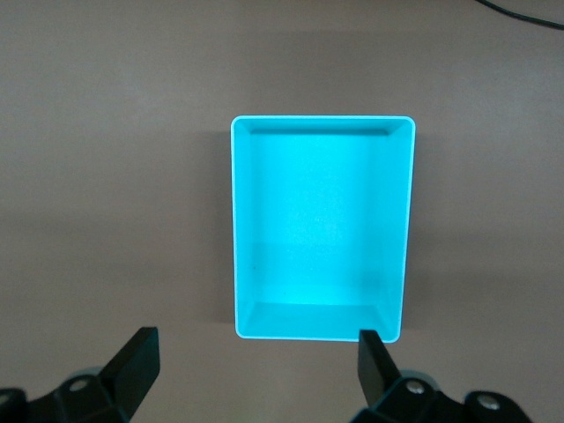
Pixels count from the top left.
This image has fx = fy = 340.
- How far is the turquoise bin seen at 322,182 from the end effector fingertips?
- 41.3 centimeters
